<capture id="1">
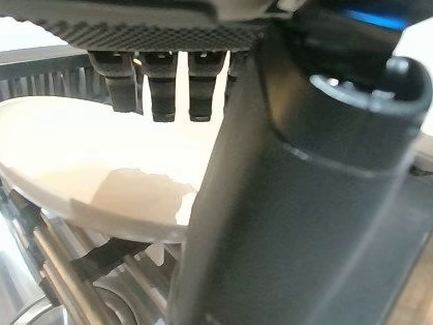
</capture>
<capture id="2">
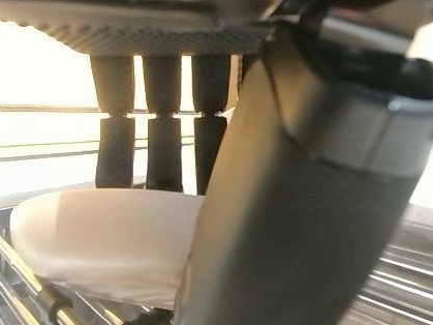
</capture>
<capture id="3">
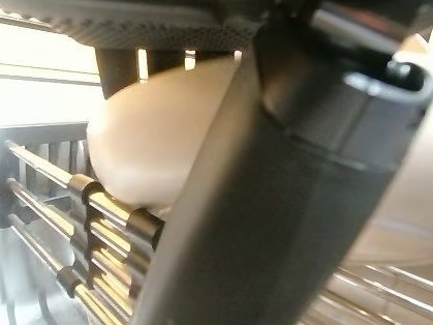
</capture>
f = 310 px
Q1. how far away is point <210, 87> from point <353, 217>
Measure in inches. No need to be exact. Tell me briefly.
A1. It comes to 2 inches.

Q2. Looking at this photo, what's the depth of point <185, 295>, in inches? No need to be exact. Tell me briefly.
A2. Depth: 3 inches.

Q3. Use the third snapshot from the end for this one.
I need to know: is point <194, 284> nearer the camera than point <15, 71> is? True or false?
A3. true

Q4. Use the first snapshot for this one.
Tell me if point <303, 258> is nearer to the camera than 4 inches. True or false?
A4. true

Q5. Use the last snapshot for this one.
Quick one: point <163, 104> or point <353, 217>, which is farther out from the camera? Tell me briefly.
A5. It would be point <163, 104>.

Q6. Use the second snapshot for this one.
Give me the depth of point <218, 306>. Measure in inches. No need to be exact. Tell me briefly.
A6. The camera is 3 inches from point <218, 306>.

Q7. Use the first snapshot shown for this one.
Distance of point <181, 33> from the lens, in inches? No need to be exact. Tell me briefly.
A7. Depth: 3 inches.

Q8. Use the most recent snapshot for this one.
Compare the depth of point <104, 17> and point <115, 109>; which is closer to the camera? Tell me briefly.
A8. Going with point <104, 17>.

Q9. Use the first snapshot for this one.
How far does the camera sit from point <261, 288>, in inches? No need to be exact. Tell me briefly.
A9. Estimated at 3 inches.

